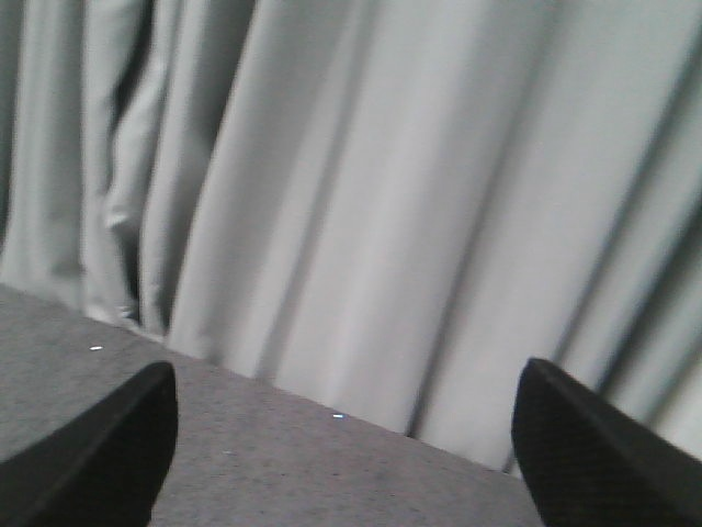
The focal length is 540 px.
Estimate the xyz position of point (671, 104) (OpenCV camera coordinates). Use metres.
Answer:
(0.264, -0.122, 0.451)

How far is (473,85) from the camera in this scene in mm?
470

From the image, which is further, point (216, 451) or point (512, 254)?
point (512, 254)

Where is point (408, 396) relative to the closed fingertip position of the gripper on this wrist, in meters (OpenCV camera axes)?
(0.057, 0.125, 0.462)

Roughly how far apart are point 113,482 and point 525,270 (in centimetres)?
48.1

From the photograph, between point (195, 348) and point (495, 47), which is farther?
point (195, 348)

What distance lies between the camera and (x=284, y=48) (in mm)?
499

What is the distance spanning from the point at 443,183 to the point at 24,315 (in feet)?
1.55

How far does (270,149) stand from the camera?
21.21 inches

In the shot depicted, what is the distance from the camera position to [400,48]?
1.653 ft

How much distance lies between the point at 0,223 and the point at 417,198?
0.49 metres

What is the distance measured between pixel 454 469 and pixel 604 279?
24.3 cm

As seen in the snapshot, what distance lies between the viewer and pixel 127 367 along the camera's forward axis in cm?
56.3

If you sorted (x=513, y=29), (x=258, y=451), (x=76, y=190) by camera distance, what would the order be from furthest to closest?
(x=76, y=190) → (x=258, y=451) → (x=513, y=29)

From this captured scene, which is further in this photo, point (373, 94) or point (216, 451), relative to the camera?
point (373, 94)

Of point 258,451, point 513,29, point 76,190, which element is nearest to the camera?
point 513,29

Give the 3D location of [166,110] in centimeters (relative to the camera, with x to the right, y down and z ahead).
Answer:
(-18.1, -13.5, 51.8)

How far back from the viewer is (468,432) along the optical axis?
57.7 cm

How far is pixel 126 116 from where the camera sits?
52.6 cm

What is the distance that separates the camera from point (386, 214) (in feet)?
1.73

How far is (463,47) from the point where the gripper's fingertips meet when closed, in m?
0.41

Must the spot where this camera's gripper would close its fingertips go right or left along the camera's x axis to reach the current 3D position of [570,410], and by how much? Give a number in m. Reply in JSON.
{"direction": "right", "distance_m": 0.037}

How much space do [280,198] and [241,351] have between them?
0.611 feet

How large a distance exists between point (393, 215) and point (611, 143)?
0.20 meters

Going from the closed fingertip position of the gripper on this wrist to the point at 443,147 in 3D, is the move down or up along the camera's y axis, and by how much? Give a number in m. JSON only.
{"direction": "up", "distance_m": 0.126}

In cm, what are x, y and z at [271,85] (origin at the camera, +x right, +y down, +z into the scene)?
(-7.9, -15.7, 50.9)

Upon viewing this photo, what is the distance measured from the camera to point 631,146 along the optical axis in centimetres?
45.6
